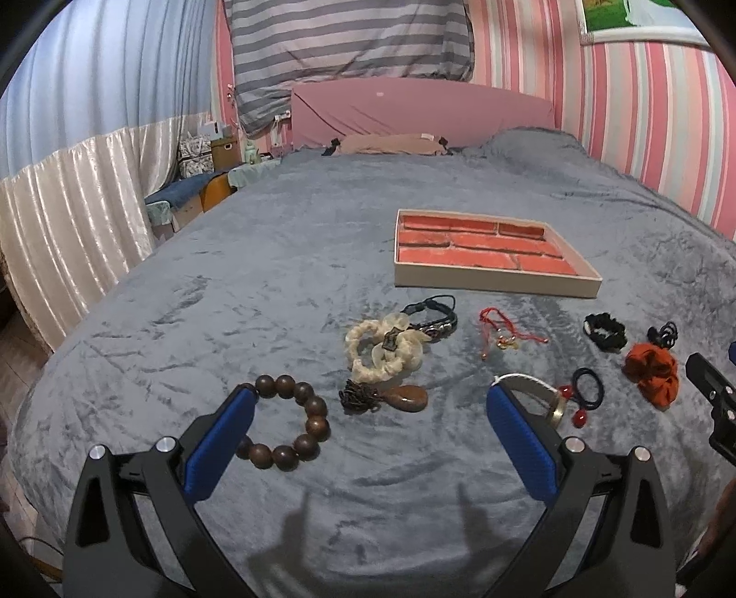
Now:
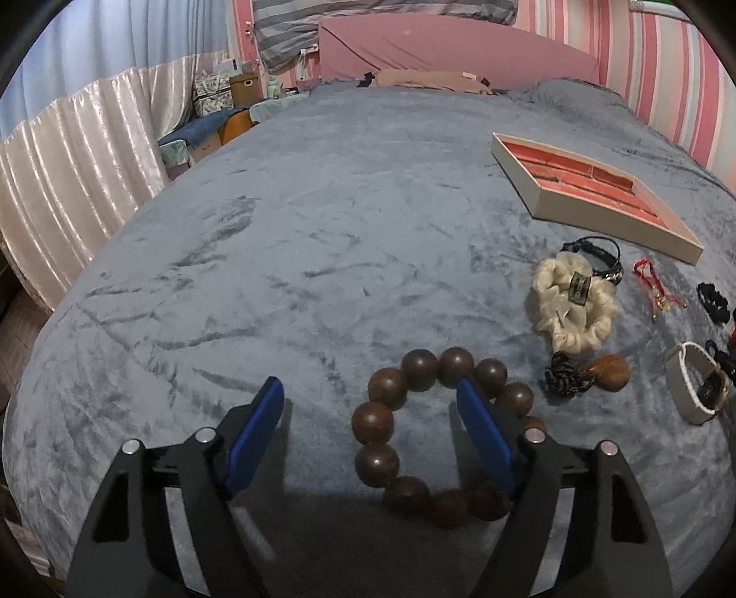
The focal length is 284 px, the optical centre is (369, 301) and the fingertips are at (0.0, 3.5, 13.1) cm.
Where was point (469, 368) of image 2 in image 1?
[290, 387]
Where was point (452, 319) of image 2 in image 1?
[296, 360]
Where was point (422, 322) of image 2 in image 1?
[279, 362]
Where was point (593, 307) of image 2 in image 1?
[397, 352]
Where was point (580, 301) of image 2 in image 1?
[391, 348]
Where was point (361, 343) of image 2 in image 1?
[243, 372]
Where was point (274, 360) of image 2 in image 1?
[200, 378]
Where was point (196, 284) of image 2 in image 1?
[166, 335]
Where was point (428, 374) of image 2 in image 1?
[266, 388]
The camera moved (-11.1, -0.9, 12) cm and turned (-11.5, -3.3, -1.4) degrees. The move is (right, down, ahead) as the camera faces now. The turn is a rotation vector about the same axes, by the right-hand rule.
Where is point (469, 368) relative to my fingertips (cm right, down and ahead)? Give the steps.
In image 1: (290, 387)
Lens distortion: too large to triangulate
Estimated depth ≈ 13.6 cm
Right of the camera ≈ 5.1 cm
Down from the camera ≈ 3.4 cm
From the fingertips = (right, down, depth) − fingertips = (5.1, 3.4, 13.6) − (0.0, 3.5, 13.1) = (5.1, -0.1, 0.5) cm
Would the fingertips close on that exact spot? no
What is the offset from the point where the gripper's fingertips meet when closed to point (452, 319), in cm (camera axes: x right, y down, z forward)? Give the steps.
In image 1: (296, 360)
Lens distortion: small
With the camera's turn undone = (296, 360) rotated by (11.5, 3.3, 1.4) degrees = (314, 300)
Parallax in x = 314 − 452 = -138 px
Pixels from centre = 314 − 369 = -55 px
Depth = (focal length × move right − pixels from centre × move ahead) ÷ parallax = (284 × (-11.1) − (-55) × 12) ÷ (-138) = (-3152.4 − (-660)) ÷ (-138) = -2492.4 ÷ (-138) = 18.1 cm
Right of the camera = (x − centre x) × depth ÷ focal length = (452 − 369) × 18.1 ÷ 284 = 5.3 cm
Down from the camera = (y − centre y) × depth ÷ focal length = (319 − 301) × 18.1 ÷ 284 = 1.1 cm
From the fingertips = (right, down, depth) − fingertips = (5.3, 1.1, 18.1) − (0.0, 3.5, 13.1) = (5.3, -2.4, 5.0) cm
Would the fingertips close on that exact spot? no
